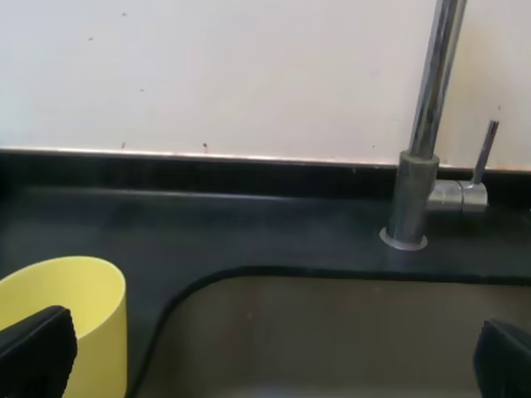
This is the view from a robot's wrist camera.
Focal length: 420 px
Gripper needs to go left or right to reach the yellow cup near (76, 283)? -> left
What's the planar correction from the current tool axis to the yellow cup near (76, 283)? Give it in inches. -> 5.1 in left, 3.9 in down
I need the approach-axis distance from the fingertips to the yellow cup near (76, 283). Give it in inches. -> around 4.9 in
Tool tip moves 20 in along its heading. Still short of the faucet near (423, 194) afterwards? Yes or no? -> no
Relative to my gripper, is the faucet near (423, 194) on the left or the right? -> right
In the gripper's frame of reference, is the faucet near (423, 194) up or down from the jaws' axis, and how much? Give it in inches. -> 4.5 in down
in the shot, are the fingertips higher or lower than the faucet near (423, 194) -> lower
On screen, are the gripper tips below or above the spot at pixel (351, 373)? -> above
